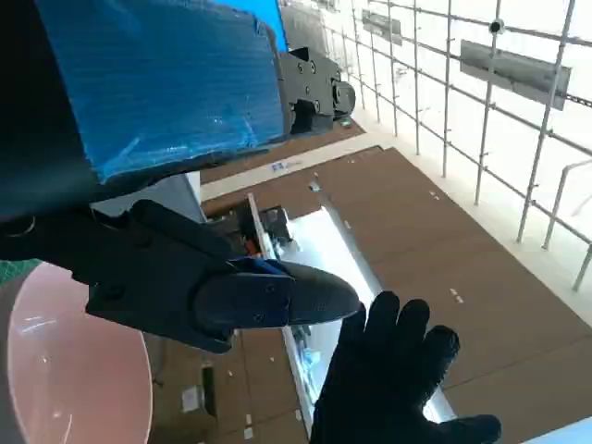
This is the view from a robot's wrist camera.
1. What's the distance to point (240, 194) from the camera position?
3.79 meters
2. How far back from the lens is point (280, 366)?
2.18 meters
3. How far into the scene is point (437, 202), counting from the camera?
2.86 meters
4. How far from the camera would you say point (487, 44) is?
2.56 meters
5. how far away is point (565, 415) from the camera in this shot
1.56 meters
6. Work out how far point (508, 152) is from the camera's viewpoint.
2.73 meters
